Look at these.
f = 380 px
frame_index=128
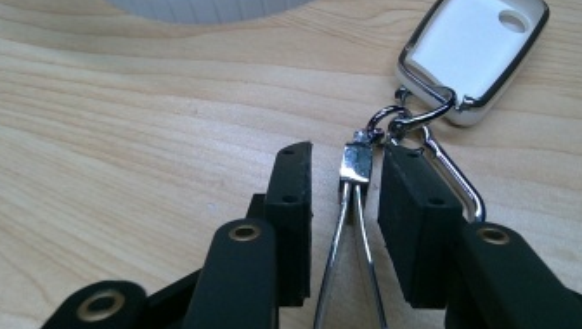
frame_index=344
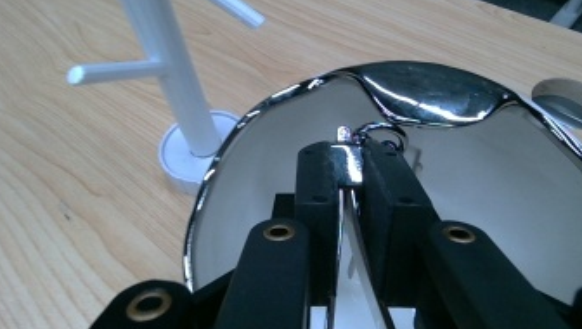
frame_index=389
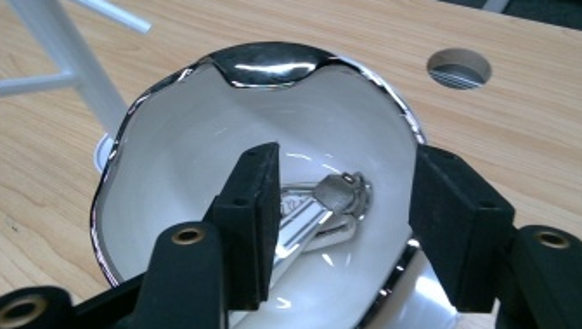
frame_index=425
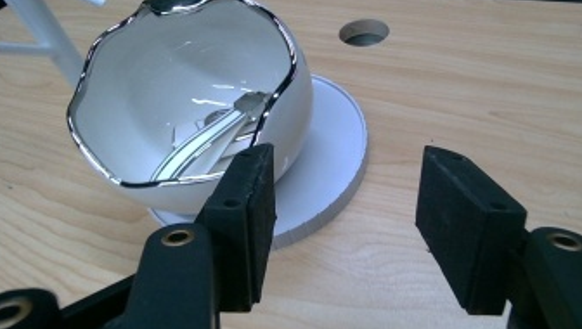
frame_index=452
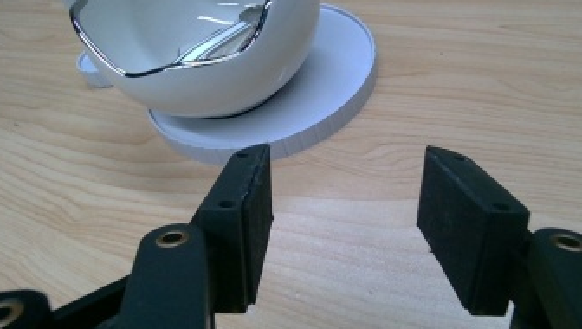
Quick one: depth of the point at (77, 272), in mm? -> 209
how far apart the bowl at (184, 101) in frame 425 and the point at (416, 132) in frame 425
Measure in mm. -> 169
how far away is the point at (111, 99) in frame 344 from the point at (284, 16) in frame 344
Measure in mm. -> 161
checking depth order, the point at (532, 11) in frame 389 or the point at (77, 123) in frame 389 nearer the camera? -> point at (77, 123) in frame 389
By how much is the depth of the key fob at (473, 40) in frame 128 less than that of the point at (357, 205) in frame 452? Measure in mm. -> 62
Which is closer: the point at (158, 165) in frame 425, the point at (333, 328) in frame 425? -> point at (333, 328) in frame 425
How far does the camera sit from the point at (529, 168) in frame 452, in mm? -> 186
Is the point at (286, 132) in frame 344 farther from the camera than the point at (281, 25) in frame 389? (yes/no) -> no
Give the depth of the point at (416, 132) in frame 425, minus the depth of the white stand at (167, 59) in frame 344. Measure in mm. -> 93
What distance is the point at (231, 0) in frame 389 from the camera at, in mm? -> 392
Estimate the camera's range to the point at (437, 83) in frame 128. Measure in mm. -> 126
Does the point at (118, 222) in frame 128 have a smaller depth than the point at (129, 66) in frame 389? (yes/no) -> yes
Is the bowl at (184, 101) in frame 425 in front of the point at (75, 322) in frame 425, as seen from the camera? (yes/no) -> no
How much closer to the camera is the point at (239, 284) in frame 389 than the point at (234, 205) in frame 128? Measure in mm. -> 49
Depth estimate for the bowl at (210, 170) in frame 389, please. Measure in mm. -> 205
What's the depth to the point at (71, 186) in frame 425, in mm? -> 306
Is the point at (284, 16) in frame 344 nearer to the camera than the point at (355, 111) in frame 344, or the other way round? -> point at (355, 111) in frame 344
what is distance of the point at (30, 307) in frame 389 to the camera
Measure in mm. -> 58
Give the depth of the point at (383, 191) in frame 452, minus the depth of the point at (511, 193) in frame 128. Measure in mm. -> 79
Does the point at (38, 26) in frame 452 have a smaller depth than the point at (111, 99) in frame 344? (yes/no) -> no
